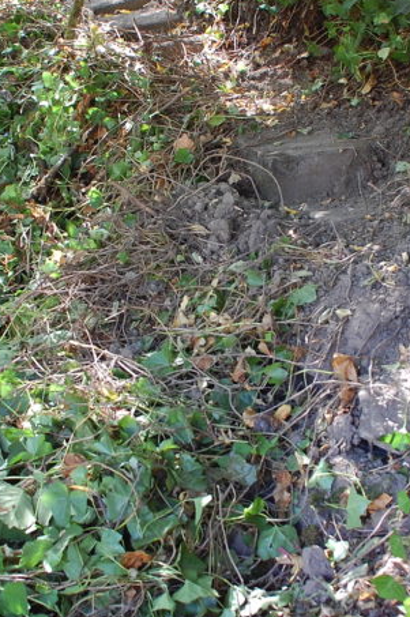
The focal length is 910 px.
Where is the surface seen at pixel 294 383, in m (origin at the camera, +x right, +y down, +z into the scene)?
(0.29, 0.24, 2.93)

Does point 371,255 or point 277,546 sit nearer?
point 277,546

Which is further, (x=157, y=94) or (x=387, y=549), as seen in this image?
(x=157, y=94)

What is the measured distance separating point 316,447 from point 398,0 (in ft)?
6.03

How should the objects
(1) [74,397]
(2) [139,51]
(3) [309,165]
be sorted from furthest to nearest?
(2) [139,51], (3) [309,165], (1) [74,397]

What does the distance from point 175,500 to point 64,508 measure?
1.19ft

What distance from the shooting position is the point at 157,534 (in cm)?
250

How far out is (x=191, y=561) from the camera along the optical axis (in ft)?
8.31

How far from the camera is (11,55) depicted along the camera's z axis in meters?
4.48

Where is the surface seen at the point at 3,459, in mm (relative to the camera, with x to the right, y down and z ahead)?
(-603, 450, 2768)

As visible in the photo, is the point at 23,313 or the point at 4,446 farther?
the point at 23,313

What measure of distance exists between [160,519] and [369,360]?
0.82 meters

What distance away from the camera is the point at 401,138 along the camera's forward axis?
3602 mm

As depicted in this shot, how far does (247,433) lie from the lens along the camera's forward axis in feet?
9.27

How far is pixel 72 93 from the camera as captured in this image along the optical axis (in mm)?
4019

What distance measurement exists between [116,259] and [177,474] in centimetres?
105

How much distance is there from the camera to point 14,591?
2.36 metres

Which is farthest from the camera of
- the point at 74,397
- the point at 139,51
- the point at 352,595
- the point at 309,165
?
the point at 139,51

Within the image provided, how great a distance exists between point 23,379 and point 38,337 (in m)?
0.19

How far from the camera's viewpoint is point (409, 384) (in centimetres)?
270

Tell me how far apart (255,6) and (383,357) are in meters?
2.44

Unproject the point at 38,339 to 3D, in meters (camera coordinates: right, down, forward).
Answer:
(-0.58, 0.11, 3.18)

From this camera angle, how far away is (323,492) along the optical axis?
2.64m
